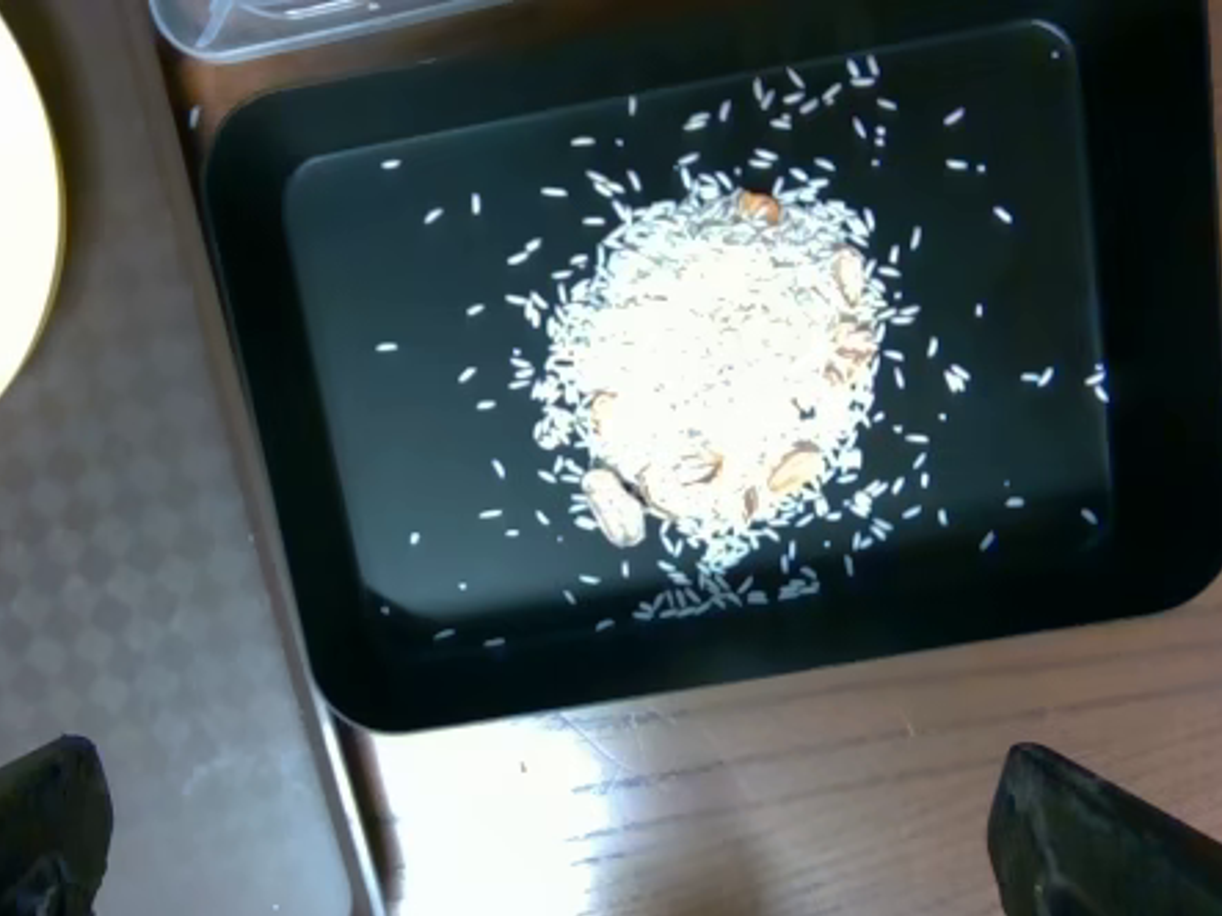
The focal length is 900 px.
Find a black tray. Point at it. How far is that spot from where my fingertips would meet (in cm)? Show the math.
Where the fingertips would meet: pixel (536, 821), depth ≈ 9.5 cm
Black tray: pixel (1077, 78), depth ≈ 26.9 cm
Ahead = object depth - fingertip depth = 26.9 - 9.5 = 17.4 cm
Right of the fingertips ≈ 16.4 cm
Down from the fingertips ≈ -16.0 cm
Straight-line distance = sqrt(ahead^2 + right^2 + down^2) = sqrt(17.4^2 + 16.4^2 + (-16.0)^2) = 28.8 cm
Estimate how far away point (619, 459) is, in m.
0.291
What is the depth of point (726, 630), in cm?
29.7
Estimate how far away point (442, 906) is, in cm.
32.2
